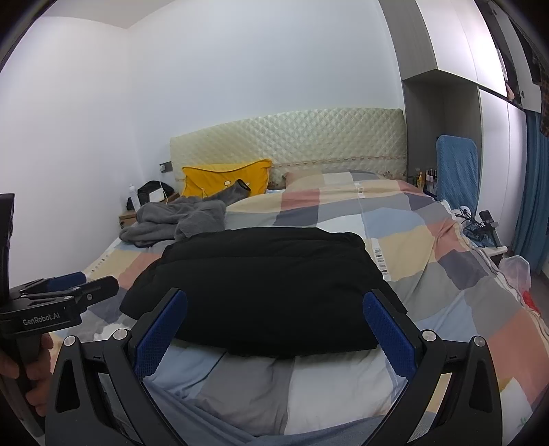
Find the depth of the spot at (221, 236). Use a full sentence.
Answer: Along the camera's viewing axis, the spot at (221, 236) is 485 mm out.
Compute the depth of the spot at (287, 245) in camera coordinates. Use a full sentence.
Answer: The distance between the lens and the spot at (287, 245) is 416 mm.
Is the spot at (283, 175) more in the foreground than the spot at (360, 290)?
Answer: no
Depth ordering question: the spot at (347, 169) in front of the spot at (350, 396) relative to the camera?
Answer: no
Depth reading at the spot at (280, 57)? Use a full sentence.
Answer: The distance from the camera to the spot at (280, 57) is 1118 mm.
